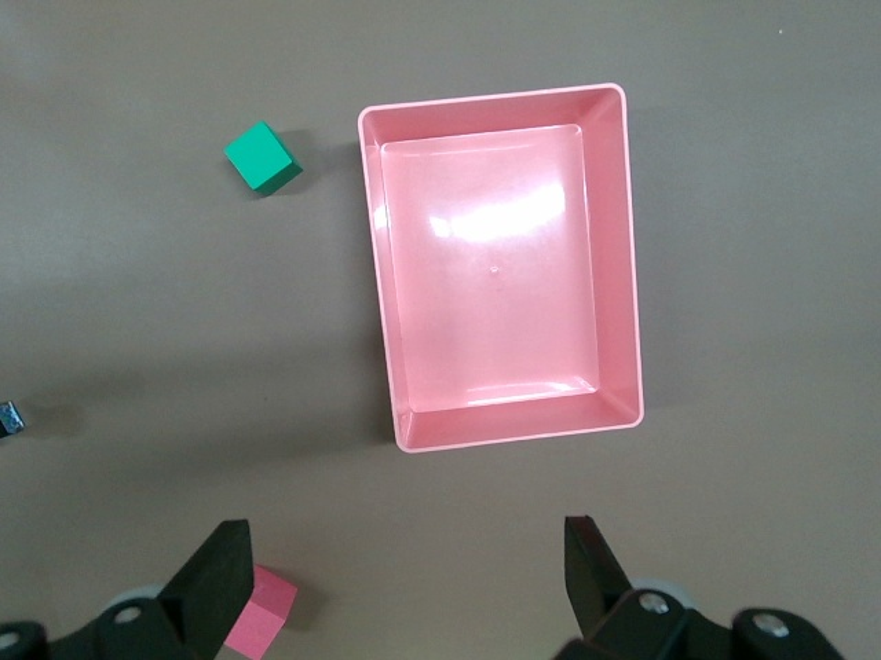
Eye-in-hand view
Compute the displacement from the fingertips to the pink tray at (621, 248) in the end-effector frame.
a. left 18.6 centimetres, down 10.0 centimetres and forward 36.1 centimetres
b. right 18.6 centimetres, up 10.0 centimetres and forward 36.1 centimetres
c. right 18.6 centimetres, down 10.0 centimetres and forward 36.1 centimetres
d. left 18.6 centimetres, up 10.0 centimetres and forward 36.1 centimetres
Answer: b
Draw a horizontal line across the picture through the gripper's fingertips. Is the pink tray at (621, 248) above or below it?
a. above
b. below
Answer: a
